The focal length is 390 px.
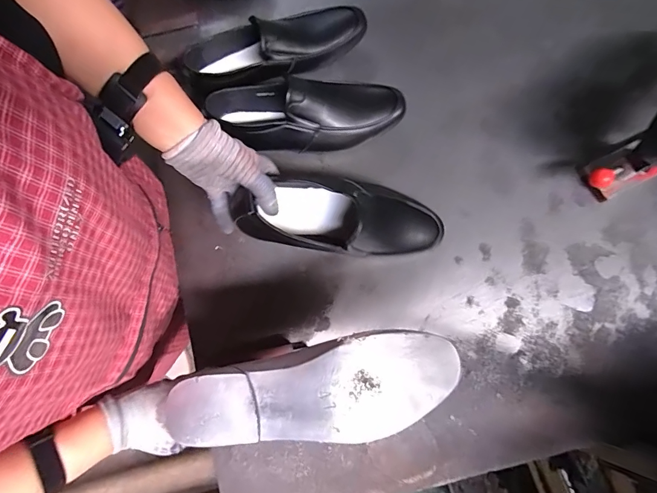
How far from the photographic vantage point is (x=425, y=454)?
0.541m

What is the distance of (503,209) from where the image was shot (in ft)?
2.040

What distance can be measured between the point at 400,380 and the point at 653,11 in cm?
91.8

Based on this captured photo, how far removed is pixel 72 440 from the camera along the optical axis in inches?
14.21

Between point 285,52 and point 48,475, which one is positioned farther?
point 285,52

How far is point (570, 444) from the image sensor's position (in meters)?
0.564

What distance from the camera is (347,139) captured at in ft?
1.963

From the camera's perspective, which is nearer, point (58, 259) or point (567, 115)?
point (58, 259)

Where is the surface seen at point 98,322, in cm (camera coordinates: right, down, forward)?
(-18.7, 6.1, 29.5)

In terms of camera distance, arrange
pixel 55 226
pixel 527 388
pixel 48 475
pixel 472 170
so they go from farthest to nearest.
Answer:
pixel 472 170 → pixel 527 388 → pixel 48 475 → pixel 55 226

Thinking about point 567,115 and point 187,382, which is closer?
point 187,382

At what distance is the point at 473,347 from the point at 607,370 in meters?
0.184

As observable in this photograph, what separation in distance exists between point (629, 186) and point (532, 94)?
7.79 inches

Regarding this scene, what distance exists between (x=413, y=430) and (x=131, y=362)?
380 millimetres

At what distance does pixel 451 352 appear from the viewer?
0.403 meters

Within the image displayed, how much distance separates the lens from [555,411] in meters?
0.568

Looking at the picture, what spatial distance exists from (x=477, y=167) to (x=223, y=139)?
0.414m

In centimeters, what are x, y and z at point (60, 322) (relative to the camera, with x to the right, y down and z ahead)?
(-18.0, 5.1, 24.2)

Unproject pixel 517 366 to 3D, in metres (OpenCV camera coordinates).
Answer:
(0.260, 0.167, 0.576)

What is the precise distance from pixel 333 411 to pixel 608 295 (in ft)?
1.530

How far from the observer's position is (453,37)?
0.771 metres

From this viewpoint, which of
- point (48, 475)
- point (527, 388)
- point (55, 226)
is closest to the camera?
point (55, 226)

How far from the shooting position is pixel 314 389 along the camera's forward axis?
1.233 feet
